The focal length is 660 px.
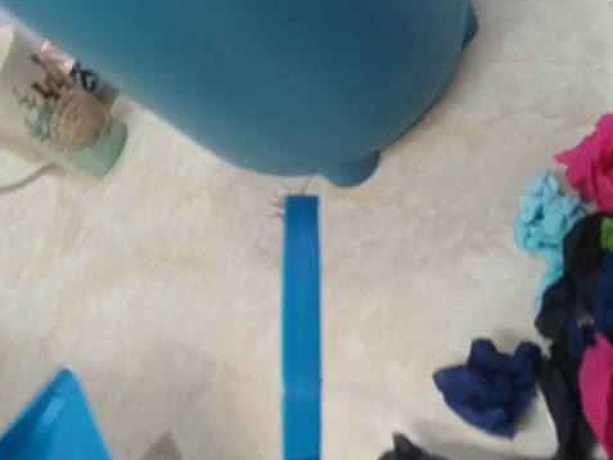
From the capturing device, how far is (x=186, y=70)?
0.301 m

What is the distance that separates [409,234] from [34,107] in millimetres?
320

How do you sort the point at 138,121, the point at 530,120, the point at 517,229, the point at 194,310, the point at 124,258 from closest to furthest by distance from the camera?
the point at 517,229
the point at 530,120
the point at 194,310
the point at 124,258
the point at 138,121

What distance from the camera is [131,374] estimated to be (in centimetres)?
43.6

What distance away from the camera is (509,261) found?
324mm

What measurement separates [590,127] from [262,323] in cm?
21.8

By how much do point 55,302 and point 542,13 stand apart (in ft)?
1.411

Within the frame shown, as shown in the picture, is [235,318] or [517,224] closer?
[517,224]

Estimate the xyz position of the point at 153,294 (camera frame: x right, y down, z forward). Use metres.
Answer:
(-0.110, 0.046, 0.461)

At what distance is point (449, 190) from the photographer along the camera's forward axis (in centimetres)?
36.4

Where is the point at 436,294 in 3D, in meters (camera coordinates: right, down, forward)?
(0.068, 0.034, 0.339)

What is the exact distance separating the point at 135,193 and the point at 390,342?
0.280 metres

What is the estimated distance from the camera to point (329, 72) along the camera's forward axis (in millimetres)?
319

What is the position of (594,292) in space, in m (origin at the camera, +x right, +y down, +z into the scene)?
(0.124, 0.026, 0.268)

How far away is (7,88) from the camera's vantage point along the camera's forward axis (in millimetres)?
474

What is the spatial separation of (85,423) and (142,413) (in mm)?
94

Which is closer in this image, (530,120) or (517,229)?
(517,229)

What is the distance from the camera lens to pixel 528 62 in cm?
37.3

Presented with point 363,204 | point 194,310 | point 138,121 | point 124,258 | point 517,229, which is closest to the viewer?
point 517,229

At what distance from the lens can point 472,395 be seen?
0.285 metres

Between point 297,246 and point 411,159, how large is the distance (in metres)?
0.247

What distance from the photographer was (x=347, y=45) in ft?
1.021

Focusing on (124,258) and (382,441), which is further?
(124,258)
